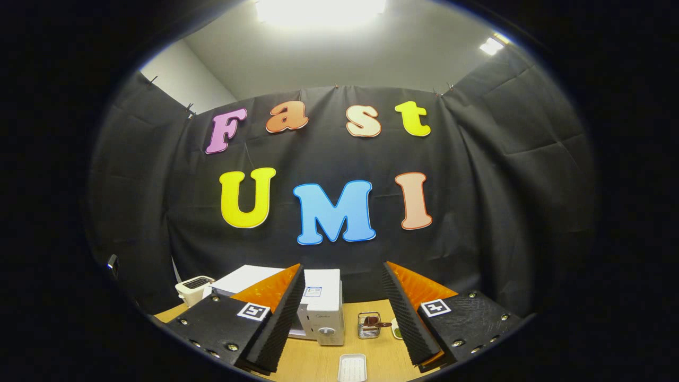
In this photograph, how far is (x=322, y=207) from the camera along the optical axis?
0.758 m

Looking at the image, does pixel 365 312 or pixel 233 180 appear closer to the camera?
pixel 365 312

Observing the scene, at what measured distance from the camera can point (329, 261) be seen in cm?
71.2

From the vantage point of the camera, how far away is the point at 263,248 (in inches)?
27.79

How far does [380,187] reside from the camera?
78.8 cm

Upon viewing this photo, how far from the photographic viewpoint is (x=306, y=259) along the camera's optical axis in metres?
0.712

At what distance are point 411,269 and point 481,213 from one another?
1.612 ft

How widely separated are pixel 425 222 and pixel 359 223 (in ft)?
1.081

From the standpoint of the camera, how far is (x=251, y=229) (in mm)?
714

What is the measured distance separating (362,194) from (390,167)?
215 mm

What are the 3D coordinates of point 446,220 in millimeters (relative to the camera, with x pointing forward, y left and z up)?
(748, -555, -155)

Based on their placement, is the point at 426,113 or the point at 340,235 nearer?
the point at 340,235

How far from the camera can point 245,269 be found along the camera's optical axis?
0.566m

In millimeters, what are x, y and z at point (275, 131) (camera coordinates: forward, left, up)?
(800, 340, 373)

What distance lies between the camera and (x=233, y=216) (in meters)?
0.703

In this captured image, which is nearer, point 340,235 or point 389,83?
point 340,235

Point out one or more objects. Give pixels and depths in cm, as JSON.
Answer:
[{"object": "microwave", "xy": [323, 302], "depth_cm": 35.8}]

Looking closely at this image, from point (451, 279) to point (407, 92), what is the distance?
1.336 meters
